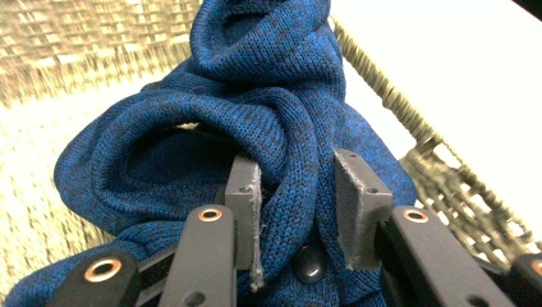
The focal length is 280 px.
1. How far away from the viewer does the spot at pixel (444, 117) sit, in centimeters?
32.5 cm
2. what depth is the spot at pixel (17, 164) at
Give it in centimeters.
19.5 cm
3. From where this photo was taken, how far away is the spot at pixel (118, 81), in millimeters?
253 mm
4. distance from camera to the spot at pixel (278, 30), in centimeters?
9.2 cm
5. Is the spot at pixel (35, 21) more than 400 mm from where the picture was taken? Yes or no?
no
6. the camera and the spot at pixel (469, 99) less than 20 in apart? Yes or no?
yes
